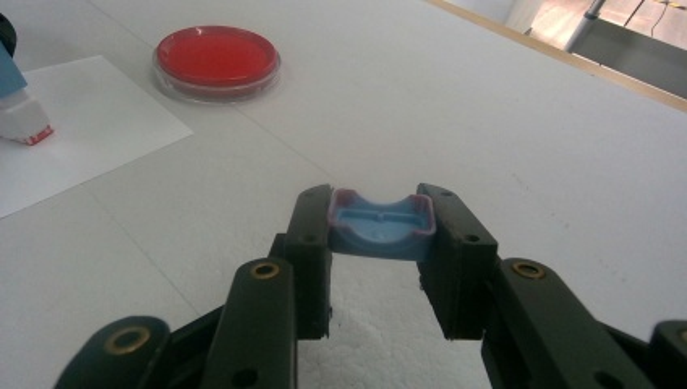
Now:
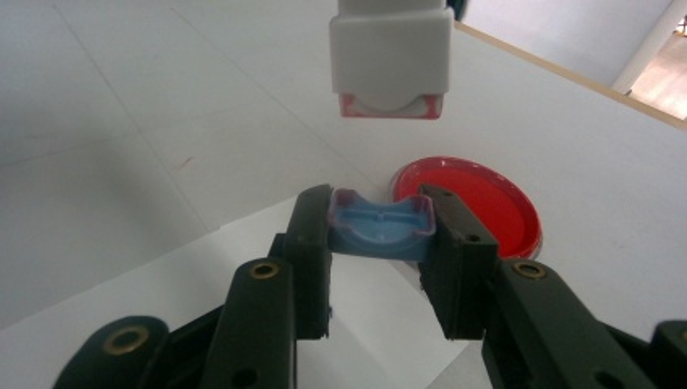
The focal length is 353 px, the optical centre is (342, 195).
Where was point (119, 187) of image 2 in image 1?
out of view
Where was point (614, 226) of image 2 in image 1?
[360, 72]
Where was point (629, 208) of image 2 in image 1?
[381, 63]
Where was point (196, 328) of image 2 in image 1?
on the gripper
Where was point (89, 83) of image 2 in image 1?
out of view
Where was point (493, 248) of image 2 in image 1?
on the gripper
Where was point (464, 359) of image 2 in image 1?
[185, 140]
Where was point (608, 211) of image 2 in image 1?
[361, 64]
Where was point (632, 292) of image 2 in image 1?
[347, 106]
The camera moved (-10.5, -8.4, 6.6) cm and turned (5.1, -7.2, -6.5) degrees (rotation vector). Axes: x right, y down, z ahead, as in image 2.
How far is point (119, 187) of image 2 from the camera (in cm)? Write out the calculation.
Match in image 1: out of view, so can't triangulate
Depth ≈ 17.6 cm
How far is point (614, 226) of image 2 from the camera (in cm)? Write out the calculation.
Match in image 1: (360, 72)
Lens distortion: small
With the camera's turn undone = (360, 72) rotated by (-5.1, 7.2, 6.5) degrees = (416, 110)
Parallax in x = 416 − 614 = -198 px
Pixels from centre = 416 − 342 = 74 px
Depth = (focal length × move right − pixels from centre × move ahead) / parallax = (353 × (-10.5) − 74 × 6.6) / (-198) = (-3706.5 − 488.4) / (-198) = -4194.9 / (-198) = 21.2 cm
